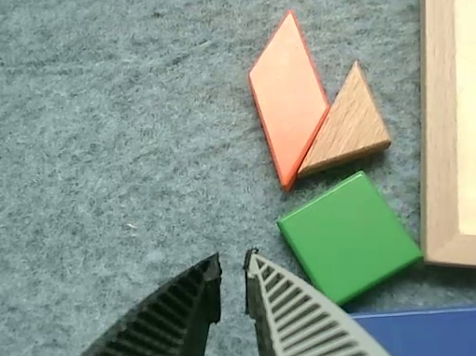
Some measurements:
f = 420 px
Which horizontal direction in the frame leads the large dark blue triangle @ (464, 351) to the plain wooden triangle @ (352, 132)?
Options: left | right

left

Is the green square sitting left or right of the large dark blue triangle @ (464, 351) in the photo?
Options: right | left

left

Which horizontal direction does the orange parallelogram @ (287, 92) take toward the large dark blue triangle @ (464, 351) in this image, right or left?
Options: right | left

right

Is the green square less than 2 cm wide from edge to edge?
Options: No | Yes

No

With respect to the orange parallelogram, does the green square appear down or up in the frame?
Options: down | up

down

Toward the green square, does the plain wooden triangle @ (352, 132) need to move up or down in the image?
Options: up | down

down

